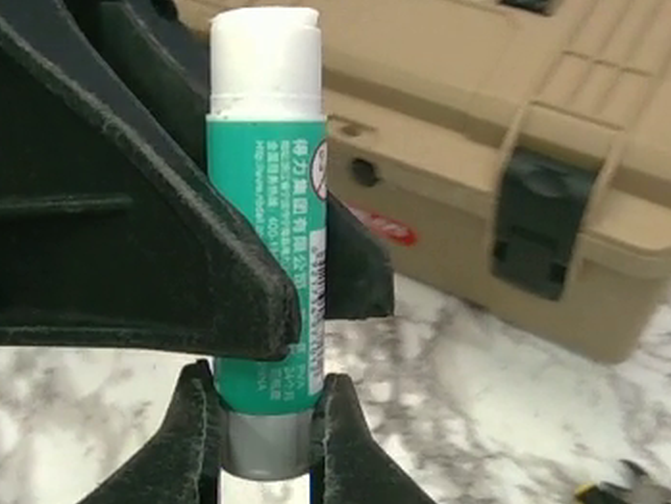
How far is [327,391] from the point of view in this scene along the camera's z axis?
0.130 meters

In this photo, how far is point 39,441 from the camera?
22.47 inches

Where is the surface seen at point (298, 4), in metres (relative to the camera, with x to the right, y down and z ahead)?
(-0.024, -0.164, 0.508)

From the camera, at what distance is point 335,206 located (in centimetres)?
13.2

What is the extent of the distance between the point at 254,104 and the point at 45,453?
0.526 m

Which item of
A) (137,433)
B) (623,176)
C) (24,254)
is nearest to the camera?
(24,254)

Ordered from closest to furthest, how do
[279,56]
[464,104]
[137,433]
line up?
[279,56], [464,104], [137,433]

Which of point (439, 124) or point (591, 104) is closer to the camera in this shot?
point (591, 104)

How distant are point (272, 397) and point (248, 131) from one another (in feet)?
0.141

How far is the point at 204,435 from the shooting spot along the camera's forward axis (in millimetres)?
107

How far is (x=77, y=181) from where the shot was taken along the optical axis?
13.1 cm

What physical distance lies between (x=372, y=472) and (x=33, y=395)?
56.9 centimetres

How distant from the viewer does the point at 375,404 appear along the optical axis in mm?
564

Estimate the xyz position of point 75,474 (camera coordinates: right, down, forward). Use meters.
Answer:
(-0.194, 0.166, 0.551)

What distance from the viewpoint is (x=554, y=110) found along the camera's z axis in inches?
16.71

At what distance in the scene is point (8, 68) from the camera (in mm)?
137

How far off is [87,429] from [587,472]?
371 mm

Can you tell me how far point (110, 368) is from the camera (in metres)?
0.605

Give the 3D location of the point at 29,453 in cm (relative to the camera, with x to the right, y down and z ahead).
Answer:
(-23.5, 15.5, 56.6)

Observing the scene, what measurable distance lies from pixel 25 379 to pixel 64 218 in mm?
525

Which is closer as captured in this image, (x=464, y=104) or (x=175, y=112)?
(x=175, y=112)

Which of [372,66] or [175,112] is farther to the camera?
[372,66]

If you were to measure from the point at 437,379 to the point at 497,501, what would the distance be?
0.331 ft
